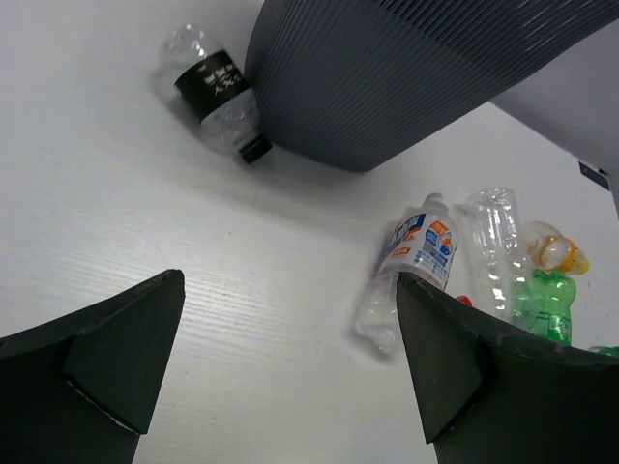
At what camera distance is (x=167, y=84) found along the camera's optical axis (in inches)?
15.24

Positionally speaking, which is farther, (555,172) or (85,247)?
(555,172)

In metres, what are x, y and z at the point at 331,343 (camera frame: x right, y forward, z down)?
(0.029, 0.379, 0.108)

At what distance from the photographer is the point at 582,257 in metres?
0.565

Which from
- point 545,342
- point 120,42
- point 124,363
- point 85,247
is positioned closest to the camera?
point 545,342

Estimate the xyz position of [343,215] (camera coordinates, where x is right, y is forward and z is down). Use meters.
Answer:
(0.048, 0.440, -0.024)

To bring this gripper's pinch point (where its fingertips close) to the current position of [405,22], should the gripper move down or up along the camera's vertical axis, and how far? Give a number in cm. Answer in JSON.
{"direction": "up", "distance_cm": 16.5}

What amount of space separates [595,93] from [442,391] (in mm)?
812

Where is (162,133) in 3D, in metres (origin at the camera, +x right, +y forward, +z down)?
(-0.136, 0.367, -0.099)

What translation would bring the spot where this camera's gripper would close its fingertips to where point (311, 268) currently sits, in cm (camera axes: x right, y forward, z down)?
(1.5, 24.8, 1.7)

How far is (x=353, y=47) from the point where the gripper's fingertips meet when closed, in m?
0.217

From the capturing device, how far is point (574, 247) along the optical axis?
55.0cm

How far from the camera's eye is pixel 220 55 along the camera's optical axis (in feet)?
1.147

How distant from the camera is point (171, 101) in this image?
1.258ft

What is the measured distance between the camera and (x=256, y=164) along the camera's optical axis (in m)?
0.406

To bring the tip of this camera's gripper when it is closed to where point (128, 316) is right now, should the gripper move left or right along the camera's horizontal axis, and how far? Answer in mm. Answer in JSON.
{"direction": "left", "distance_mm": 42}

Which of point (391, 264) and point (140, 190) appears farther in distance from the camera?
point (391, 264)

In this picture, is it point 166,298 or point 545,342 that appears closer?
point 545,342

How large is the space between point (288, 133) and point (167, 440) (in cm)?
30.1

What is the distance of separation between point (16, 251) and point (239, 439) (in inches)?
8.95

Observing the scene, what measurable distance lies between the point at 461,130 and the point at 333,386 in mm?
463

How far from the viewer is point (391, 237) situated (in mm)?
462

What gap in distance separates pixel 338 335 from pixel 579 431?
1.113ft

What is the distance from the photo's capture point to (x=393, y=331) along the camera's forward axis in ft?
1.252

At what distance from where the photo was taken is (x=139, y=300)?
11.1cm

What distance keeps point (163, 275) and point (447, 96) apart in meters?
0.291

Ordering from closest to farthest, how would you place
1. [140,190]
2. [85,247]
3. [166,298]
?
[166,298]
[85,247]
[140,190]
